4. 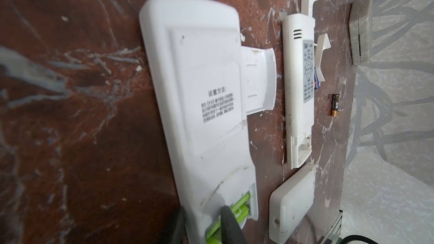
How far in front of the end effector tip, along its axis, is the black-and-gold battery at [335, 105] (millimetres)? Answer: 251
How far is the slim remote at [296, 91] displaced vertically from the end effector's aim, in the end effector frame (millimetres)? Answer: up: 39
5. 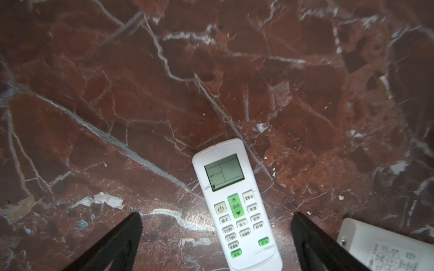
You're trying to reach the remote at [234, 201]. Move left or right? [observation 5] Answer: right
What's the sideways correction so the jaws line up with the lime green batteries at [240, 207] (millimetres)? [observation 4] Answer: right: 27
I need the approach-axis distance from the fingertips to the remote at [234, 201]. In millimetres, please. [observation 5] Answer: 49
